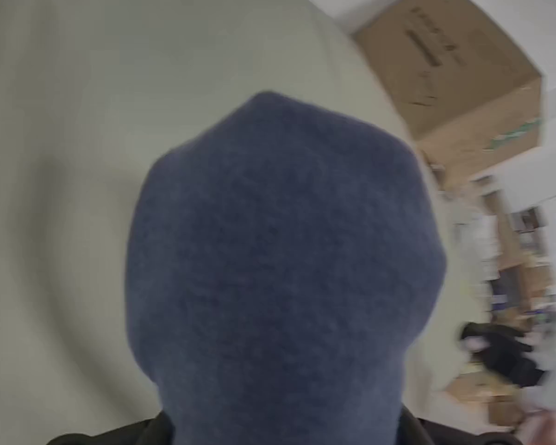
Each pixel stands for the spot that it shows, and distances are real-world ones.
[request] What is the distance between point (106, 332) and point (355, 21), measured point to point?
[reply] The distance is about 49.0 inches.
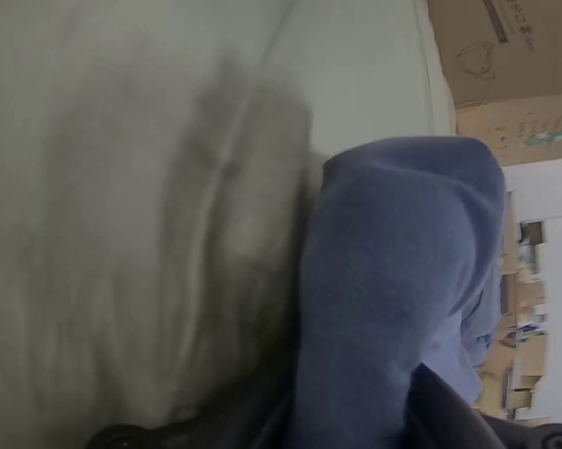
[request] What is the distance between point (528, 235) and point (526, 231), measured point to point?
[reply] The distance is about 1.8 inches.
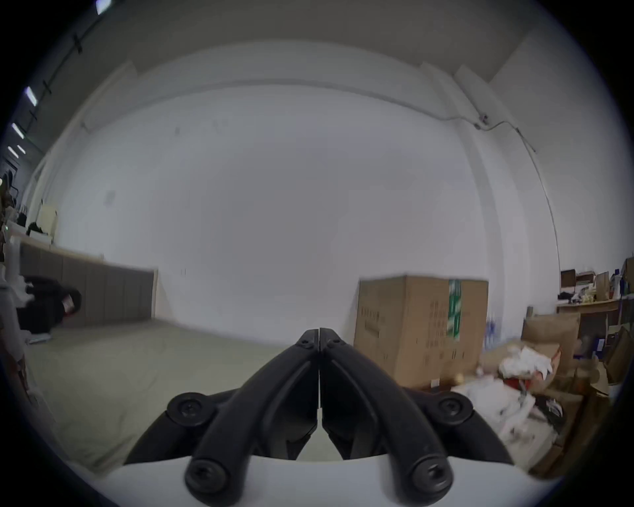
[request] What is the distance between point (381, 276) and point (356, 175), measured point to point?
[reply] The distance is about 33.8 inches.
